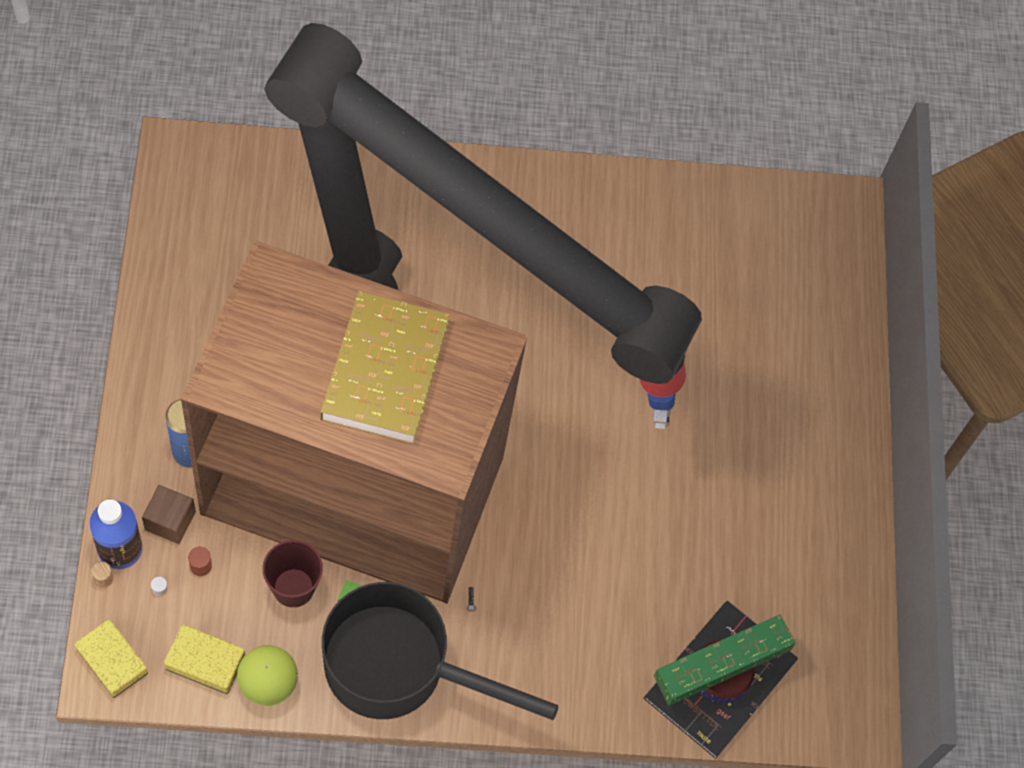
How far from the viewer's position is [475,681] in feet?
9.010

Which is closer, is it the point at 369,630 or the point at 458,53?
the point at 369,630

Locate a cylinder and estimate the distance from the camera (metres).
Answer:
(102, 574), 2.839 metres

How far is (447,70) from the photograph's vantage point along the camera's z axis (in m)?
4.116

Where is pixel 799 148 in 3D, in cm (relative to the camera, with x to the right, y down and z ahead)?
(57.6, -47.2, 410.6)

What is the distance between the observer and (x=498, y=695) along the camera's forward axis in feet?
8.981

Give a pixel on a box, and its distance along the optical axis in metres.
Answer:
(724, 659), 2.810 metres

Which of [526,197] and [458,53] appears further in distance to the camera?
[458,53]

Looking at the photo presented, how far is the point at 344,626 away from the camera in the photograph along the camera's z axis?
286.8 centimetres

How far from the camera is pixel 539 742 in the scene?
2825mm

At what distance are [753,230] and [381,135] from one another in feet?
2.714

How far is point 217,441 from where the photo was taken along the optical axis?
2750 mm

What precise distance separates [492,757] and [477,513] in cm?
82.7

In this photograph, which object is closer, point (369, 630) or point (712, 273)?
point (369, 630)

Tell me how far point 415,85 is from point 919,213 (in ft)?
4.592

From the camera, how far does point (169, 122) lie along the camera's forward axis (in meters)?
3.187

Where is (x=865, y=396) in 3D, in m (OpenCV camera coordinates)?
(0.533, 0.019, 3.085)

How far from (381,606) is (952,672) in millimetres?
789

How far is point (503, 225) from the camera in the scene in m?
2.600
